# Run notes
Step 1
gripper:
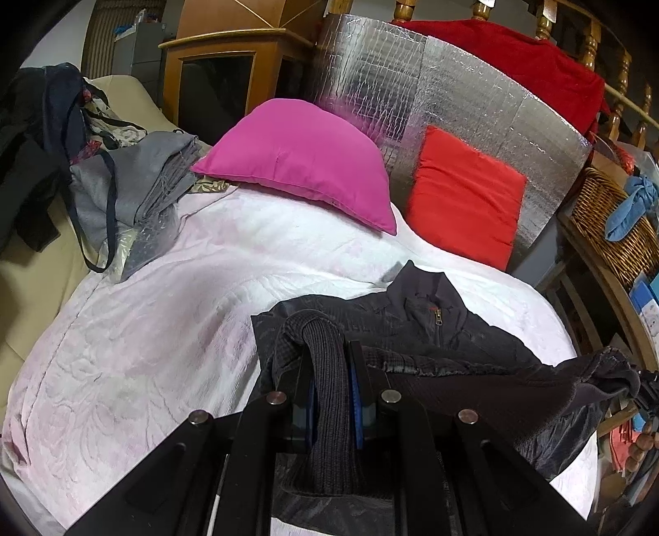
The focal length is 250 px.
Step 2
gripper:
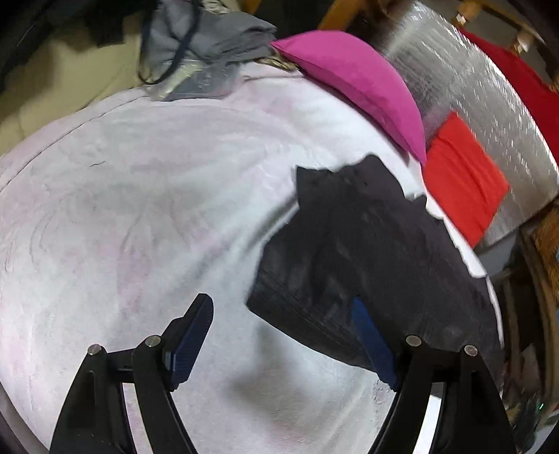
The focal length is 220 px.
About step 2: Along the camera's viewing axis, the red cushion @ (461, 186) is 55.0 cm out.
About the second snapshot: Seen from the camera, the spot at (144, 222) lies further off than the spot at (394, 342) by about 10.3 cm.
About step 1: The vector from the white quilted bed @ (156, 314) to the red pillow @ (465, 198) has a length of 78.9 cm.
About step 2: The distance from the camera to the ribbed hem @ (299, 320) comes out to 14.3 cm.
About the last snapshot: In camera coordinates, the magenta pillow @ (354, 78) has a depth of 34.1 cm.
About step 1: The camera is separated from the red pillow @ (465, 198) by 63.5 cm.
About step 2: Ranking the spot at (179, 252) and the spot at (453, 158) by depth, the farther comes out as the spot at (453, 158).
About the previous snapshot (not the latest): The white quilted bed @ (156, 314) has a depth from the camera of 31.3 cm.
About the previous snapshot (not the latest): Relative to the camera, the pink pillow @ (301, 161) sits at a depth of 39.4 cm.
